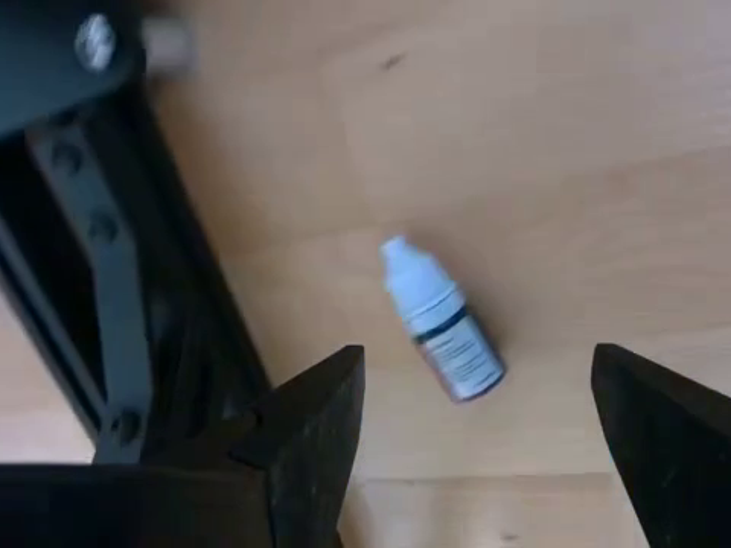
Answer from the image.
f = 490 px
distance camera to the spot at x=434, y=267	0.140m
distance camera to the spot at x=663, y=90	0.110m
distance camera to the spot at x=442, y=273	0.141m
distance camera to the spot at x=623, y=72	0.111m
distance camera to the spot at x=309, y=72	0.136m
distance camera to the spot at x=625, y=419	0.082m
